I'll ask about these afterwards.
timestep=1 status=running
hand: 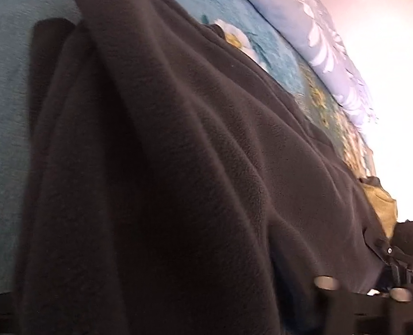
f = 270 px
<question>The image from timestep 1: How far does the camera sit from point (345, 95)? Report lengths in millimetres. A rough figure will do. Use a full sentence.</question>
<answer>The distance from the camera to point (345, 95) comes out to 644 millimeters.</answer>
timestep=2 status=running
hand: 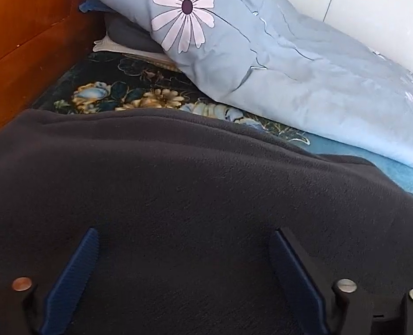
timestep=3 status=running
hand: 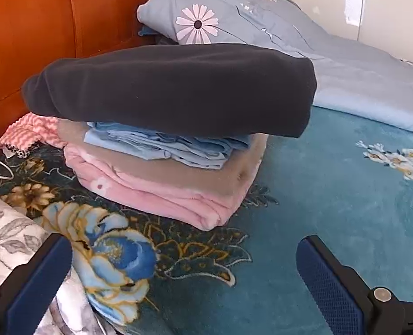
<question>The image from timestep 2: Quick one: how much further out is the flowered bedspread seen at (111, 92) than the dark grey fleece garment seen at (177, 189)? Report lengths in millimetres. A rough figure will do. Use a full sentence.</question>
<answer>Along the viewing axis, the flowered bedspread seen at (111, 92) lies beyond the dark grey fleece garment seen at (177, 189) by 362 millimeters.</answer>
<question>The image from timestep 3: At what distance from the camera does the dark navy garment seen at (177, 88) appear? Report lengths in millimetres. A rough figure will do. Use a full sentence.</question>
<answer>The scene depth at the dark navy garment seen at (177, 88) is 276 millimeters.</answer>
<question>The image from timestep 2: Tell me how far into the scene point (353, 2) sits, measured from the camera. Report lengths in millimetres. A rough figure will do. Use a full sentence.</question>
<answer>The range from the camera to point (353, 2) is 1347 millimeters.</answer>
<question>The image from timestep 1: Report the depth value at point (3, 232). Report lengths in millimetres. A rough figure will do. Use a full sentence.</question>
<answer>The depth of point (3, 232) is 84 millimeters.</answer>
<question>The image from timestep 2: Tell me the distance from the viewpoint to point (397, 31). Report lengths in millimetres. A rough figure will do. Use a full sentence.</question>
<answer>Point (397, 31) sits 1391 millimeters from the camera.</answer>
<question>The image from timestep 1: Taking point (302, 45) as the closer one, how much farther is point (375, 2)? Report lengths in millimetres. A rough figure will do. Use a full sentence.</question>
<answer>Measured from the camera, point (375, 2) sits behind point (302, 45) by 1706 millimeters.</answer>
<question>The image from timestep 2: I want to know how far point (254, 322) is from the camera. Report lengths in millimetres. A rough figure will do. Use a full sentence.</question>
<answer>Point (254, 322) is at a depth of 90 millimeters.</answer>
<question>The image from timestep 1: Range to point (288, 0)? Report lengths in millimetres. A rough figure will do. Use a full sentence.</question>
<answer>Point (288, 0) appears at a camera distance of 392 millimeters.</answer>
